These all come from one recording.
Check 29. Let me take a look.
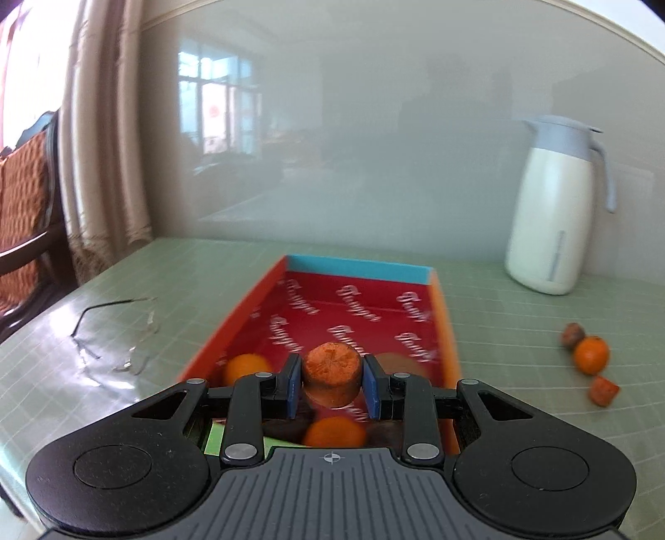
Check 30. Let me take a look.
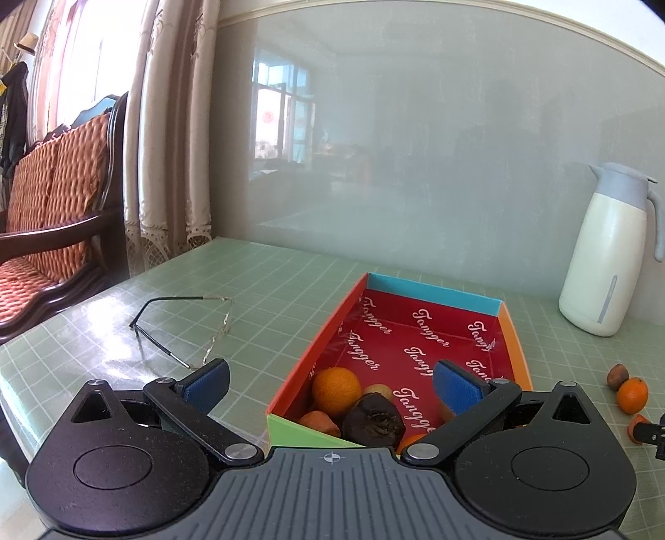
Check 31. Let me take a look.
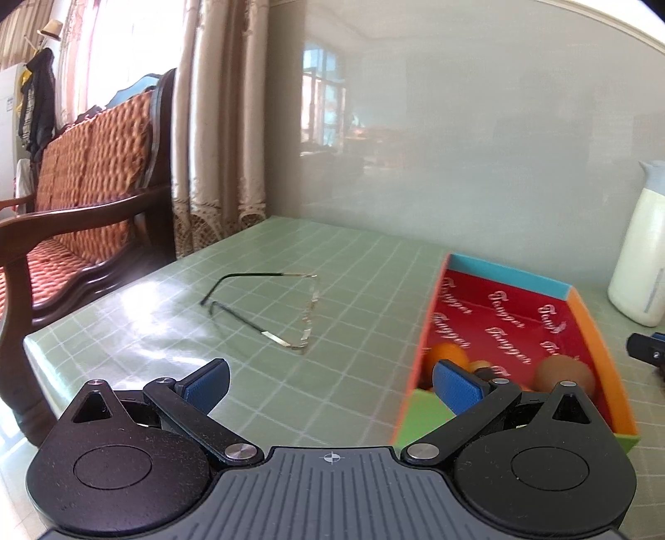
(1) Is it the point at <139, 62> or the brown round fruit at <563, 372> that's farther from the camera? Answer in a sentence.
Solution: The point at <139, 62> is the more distant one.
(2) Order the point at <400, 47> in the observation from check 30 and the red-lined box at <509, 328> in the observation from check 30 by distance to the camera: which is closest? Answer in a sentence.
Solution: Pretty sure it's the red-lined box at <509, 328> in the observation from check 30.
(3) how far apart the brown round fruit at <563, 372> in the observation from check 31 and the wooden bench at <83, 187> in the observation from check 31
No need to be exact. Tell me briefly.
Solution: Best guess: 1269mm.
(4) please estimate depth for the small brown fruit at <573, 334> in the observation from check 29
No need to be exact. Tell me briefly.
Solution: Roughly 260mm from the viewpoint.
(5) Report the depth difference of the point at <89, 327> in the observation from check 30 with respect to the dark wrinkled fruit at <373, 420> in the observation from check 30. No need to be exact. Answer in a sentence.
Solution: The point at <89, 327> in the observation from check 30 sits 95mm further back.
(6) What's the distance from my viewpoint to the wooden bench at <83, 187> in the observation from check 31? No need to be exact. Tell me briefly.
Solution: About 781mm from the camera.
